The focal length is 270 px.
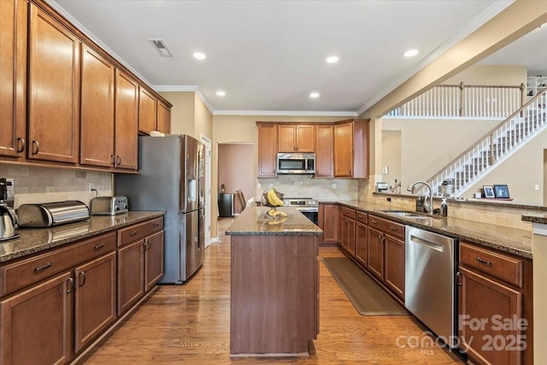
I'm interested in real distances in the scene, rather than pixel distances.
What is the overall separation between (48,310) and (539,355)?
2574 millimetres

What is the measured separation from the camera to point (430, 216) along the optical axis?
113 inches

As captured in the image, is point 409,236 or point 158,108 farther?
point 158,108

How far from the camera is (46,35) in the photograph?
183 centimetres

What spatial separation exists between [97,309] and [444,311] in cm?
255

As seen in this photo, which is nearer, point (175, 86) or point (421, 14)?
point (421, 14)

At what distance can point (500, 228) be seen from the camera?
2074 mm

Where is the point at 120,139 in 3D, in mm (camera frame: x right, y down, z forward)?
(-1596, -445, 2760)

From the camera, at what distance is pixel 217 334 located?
2191 mm

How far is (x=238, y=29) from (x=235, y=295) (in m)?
2.32

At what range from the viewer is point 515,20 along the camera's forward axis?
2.01 m

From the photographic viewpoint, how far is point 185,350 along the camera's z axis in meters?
1.99

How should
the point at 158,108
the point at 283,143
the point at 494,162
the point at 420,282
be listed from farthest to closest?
the point at 494,162
the point at 283,143
the point at 158,108
the point at 420,282

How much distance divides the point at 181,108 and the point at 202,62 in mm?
1060

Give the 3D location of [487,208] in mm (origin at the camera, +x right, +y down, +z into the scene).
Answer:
(1856, 222, 2299)

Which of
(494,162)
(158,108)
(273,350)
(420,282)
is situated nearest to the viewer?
(273,350)

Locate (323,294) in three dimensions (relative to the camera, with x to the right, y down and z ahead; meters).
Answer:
(0.55, 1.24, 2.94)

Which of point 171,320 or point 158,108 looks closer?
point 171,320

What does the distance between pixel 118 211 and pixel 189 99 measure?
80.9 inches

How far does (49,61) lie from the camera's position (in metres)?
1.86

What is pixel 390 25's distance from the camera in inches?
95.9

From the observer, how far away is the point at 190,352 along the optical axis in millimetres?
1965

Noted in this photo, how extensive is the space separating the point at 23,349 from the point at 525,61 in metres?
9.11
